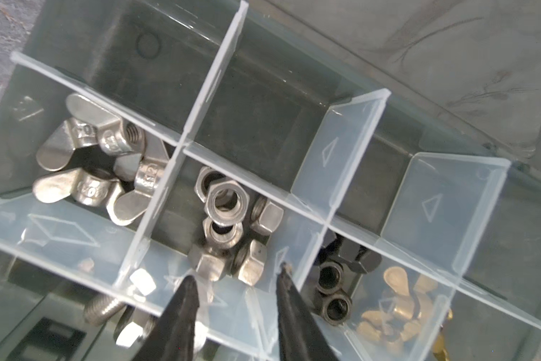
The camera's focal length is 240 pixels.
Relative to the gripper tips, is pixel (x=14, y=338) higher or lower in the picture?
Pixel (x=14, y=338) is lower in the picture.

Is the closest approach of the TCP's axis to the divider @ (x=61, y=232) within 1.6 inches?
no

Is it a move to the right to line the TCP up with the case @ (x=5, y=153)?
no

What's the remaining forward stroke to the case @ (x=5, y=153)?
1.6 inches ahead.

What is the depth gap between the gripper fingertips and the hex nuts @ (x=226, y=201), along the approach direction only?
Close to 2.3 inches.

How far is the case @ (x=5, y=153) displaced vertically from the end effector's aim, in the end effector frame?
Around 1.4 inches up, I think.

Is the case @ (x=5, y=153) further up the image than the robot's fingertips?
Yes.

